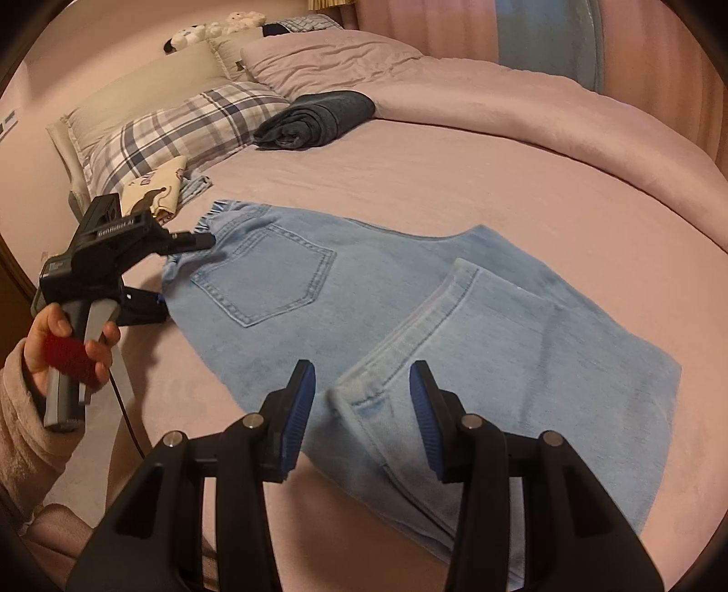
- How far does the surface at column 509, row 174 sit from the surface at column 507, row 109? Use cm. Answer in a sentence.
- A string stretched from the surface at column 507, row 109 to the surface at column 509, row 174 would measure 18.4 centimeters.
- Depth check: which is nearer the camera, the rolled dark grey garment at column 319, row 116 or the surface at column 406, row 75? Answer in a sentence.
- From the camera's viewpoint, the closer of the rolled dark grey garment at column 319, row 116 and the surface at column 406, row 75 is the rolled dark grey garment at column 319, row 116.
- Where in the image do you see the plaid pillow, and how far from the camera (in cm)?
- column 182, row 132, 47.7 centimeters
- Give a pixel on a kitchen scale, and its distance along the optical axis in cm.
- This image doesn't seem to have a kitchen scale in it.
